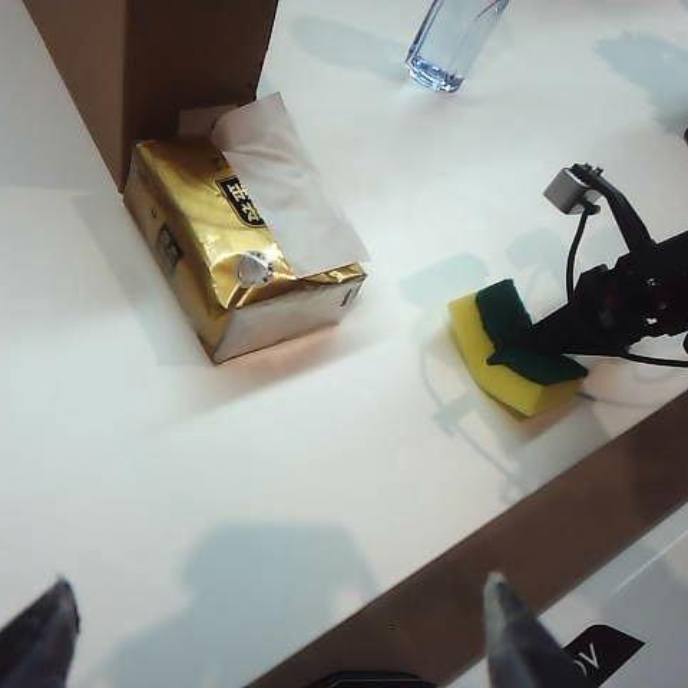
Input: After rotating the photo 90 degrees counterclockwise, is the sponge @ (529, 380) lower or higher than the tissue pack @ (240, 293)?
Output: Higher
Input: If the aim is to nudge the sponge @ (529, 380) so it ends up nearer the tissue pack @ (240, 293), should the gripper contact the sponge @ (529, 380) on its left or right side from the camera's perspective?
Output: Right
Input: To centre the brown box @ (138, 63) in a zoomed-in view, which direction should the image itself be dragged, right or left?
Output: Right
